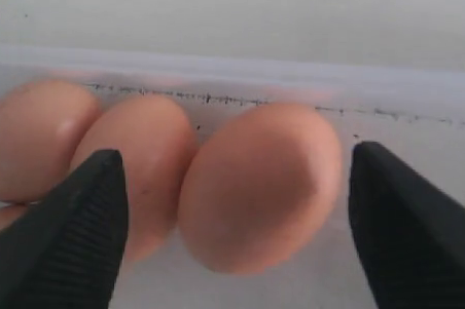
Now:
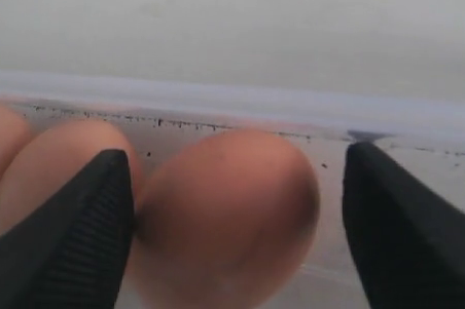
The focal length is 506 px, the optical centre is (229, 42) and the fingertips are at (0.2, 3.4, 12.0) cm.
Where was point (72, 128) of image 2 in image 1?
[132, 105]
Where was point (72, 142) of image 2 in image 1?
[131, 118]
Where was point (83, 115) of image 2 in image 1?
[139, 93]
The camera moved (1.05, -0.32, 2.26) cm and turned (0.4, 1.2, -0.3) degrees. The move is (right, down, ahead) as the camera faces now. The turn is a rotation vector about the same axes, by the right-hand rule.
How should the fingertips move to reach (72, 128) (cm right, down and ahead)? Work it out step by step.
Match in image 1: (132, 105)
Lens distortion: small
Corrected for the turn = (132, 105) rotated by (-0.4, -1.2, 0.3) degrees = (121, 108)
Parallax in x = 121 - 72 = 49 px
Pixels from centre = 121 - 229 = -108 px
Depth = (focal length * move right - pixels from centre * move ahead) / parallax = (506 * 1.05 - (-108) * 2.26) / 49 = (531.3 - (-244.08)) / 49 = 775.38 / 49 = 15.8 cm
Right of the camera = (x - centre x) * depth / focal length = (72 - 229) * 15.8 / 506 = -4.9 cm
Down from the camera = (y - centre y) * depth / focal length = (128 - 42) * 15.8 / 506 = 2.7 cm
From the fingertips = (right, down, depth) - fingertips = (-4.9, 2.7, 15.8) - (0.2, 3.4, 12.0) = (-5.1, -0.7, 3.8) cm
Between the fingers? no
